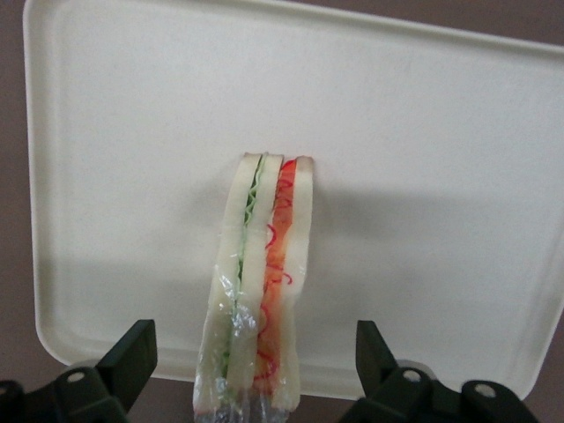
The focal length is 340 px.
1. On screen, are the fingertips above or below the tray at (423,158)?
below
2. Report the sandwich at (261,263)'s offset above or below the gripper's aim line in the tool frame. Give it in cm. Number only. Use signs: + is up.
2.8
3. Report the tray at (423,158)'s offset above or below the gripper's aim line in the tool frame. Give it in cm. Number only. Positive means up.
7.9
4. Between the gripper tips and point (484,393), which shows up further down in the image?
point (484,393)
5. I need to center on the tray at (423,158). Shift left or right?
right
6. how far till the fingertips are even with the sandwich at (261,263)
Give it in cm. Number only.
1.0
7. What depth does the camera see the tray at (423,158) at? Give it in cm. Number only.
22.6
